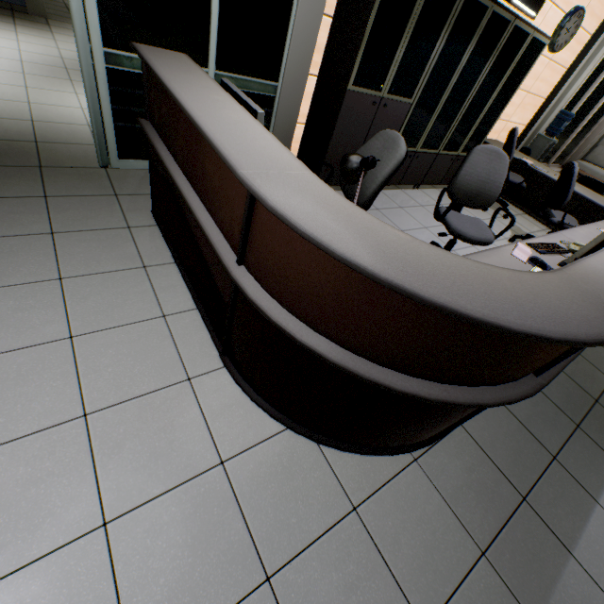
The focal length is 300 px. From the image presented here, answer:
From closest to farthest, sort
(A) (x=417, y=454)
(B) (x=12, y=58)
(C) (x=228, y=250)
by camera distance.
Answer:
(C) (x=228, y=250)
(A) (x=417, y=454)
(B) (x=12, y=58)

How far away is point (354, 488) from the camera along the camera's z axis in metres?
1.59

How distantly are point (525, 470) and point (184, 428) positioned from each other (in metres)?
2.13

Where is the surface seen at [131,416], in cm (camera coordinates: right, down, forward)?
(-86, 58, 153)

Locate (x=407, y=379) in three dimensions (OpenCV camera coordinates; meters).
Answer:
(0.41, 0.30, 1.18)

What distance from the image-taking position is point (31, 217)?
226 cm

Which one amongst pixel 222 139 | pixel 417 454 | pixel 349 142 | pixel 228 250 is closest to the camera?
pixel 222 139

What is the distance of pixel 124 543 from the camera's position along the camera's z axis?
1.21 meters

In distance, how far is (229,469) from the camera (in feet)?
4.90

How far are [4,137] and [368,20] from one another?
11.7ft

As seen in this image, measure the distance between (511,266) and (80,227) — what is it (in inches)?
127

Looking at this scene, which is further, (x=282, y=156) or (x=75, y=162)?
(x=75, y=162)

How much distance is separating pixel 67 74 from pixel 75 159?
2.59 m

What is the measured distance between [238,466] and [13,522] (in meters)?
0.87

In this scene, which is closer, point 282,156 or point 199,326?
point 282,156

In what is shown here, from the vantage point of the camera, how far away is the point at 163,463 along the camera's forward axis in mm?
1433

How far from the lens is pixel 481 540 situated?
5.23ft

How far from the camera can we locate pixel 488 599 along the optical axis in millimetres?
1422

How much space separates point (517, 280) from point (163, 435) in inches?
66.9

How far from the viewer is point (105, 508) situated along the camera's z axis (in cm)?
127

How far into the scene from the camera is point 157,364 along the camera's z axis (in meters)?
1.75

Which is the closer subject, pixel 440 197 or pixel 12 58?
pixel 440 197

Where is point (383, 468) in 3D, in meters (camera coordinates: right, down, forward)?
(0.46, 0.94, 1.71)
